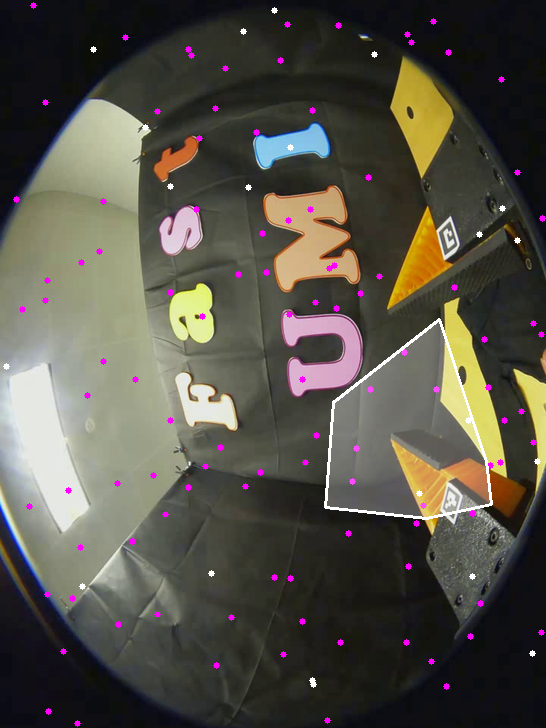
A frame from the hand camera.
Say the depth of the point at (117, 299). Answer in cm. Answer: The photo places the point at (117, 299) at a depth of 116.6 cm.
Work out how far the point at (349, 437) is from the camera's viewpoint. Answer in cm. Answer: The distance from the camera to the point at (349, 437) is 81.5 cm.
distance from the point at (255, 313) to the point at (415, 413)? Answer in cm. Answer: The distance from the point at (255, 313) to the point at (415, 413) is 72.7 cm.
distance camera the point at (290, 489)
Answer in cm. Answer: Along the camera's viewing axis, the point at (290, 489) is 90.7 cm out.
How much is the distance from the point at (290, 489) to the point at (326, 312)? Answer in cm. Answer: Straight-line distance, the point at (290, 489) to the point at (326, 312): 71.8 cm.
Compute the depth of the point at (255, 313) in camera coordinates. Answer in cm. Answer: The point at (255, 313) has a depth from the camera of 78.6 cm.
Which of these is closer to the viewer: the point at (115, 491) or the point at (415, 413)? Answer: Comparing the point at (115, 491) with the point at (415, 413), the nearer to the camera is the point at (415, 413).
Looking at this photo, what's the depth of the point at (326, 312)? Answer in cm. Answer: The point at (326, 312) has a depth from the camera of 71.1 cm.
